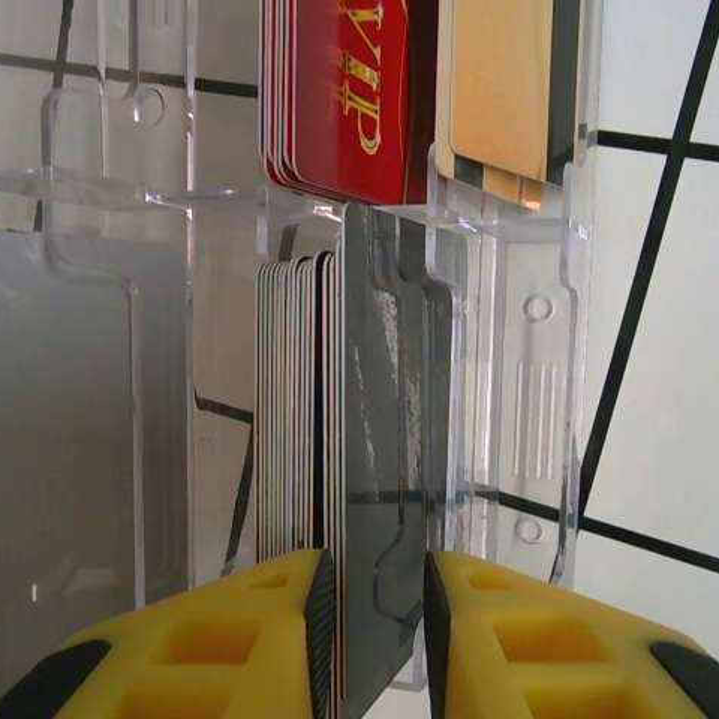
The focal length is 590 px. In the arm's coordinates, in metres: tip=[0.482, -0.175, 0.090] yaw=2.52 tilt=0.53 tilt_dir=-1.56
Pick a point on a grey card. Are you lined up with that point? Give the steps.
Grey card: pixel (381, 451)
Where the gripper would land: (394, 559)
Error right in the picture ≈ -0.003 m
Error up in the picture ≈ 0.018 m
Picture right, in the arm's axes = (cos(yaw), sin(yaw)) = (cos(2.52), sin(2.52)) = (-0.813, 0.582)
Picture up, in the arm's axes = (-sin(yaw), cos(yaw)) = (-0.582, -0.813)
Move = error right × picture right + error up × picture up = -0.003 × (-0.813, 0.582) + 0.018 × (-0.582, -0.813) = (-0.008, -0.016) m
New position = tip + move = (0.482, -0.175) + (-0.008, -0.016) = (0.474, -0.191) m
Length of the move = √((-0.008)² + (-0.016)²) = 0.018 m
Lined up (within 0.02 m)? 0.018 < 0.02, so yes
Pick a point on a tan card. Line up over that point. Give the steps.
Tan card: pixel (501, 83)
Where the gripper would land: (394, 559)
Error right in the picture ≈ 0.014 m
Error up in the picture ≈ 0.090 m
Picture right, in the arm's axes = (cos(yaw), sin(yaw)) = (cos(2.52), sin(2.52)) = (-0.813, 0.582)
Picture up, in the arm's axes = (-sin(yaw), cos(yaw)) = (-0.582, -0.813)
Move = error right × picture right + error up × picture up = 0.014 × (-0.813, 0.582) + 0.090 × (-0.582, -0.813) = (-0.064, -0.065) m
New position = tip + move = (0.482, -0.175) + (-0.064, -0.065) = (0.418, -0.240) m
Length of the move = √((-0.064)² + (-0.065)²) = 0.091 m
Lined up before the move (within 0.02 m)? 0.091 ≥ 0.02, so no
